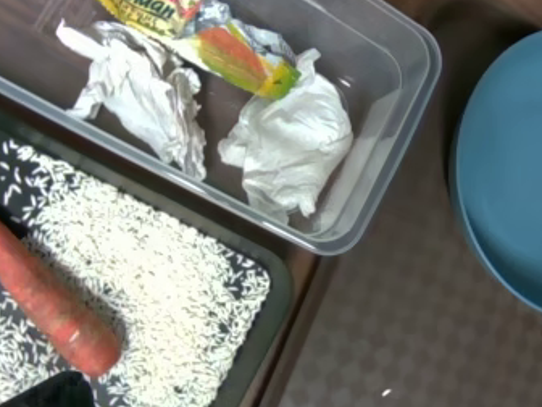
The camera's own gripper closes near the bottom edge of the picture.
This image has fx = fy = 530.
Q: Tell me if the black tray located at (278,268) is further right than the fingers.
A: no
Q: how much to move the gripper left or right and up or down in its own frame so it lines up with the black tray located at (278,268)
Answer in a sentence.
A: The sideways and vertical offset from the gripper's axis to the black tray located at (278,268) is 39 mm to the left and 113 mm down.
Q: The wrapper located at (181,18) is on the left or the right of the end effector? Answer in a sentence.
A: To bring the tool in line with the wrapper located at (181,18), nudge it left.
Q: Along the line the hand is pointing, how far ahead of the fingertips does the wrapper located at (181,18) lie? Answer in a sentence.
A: Depth-wise, along the approach, the wrapper located at (181,18) lies in front of the fingers by 262 mm.
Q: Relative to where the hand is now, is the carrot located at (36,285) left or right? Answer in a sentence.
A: To bring the tool in line with the carrot located at (36,285), nudge it left.
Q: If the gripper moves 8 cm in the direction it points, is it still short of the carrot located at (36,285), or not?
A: yes
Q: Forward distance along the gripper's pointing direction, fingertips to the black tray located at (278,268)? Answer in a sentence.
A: Moving straight along its axis, the tool tip reaches the level of the black tray located at (278,268) after 223 mm.
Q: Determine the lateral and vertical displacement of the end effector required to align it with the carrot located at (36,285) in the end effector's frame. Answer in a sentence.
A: Aligning the claw with the carrot located at (36,285) in the gripper's own frame takes 168 mm to the left and 93 mm down.
